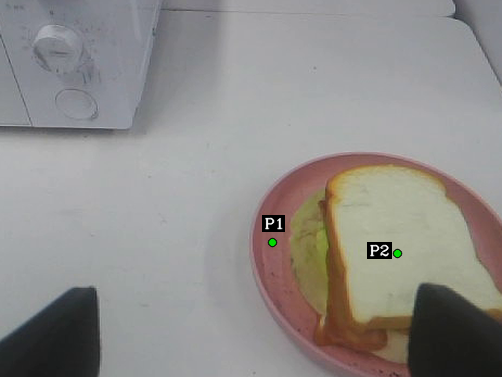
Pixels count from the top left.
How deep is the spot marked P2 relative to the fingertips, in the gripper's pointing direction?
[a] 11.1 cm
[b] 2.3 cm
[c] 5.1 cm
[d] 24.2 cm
[d]
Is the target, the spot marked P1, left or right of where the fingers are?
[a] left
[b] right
[b]
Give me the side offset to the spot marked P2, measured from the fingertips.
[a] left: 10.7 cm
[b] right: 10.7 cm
[b]
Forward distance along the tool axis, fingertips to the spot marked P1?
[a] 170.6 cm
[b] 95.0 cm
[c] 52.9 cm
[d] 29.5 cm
[d]
